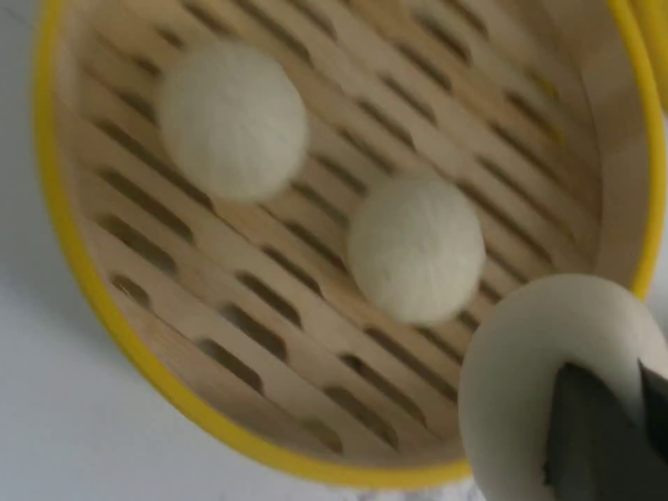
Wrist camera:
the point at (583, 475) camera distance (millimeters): 80
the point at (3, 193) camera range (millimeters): 272
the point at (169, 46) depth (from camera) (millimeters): 246
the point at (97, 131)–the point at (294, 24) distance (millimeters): 90
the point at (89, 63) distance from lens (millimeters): 234
